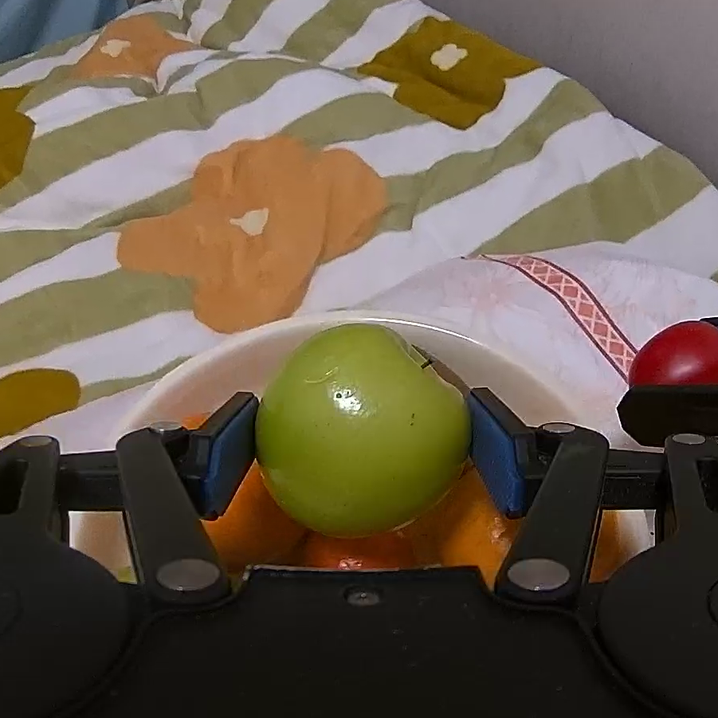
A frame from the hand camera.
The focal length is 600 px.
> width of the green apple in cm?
4.7 centimetres
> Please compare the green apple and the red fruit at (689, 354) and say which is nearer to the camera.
The green apple
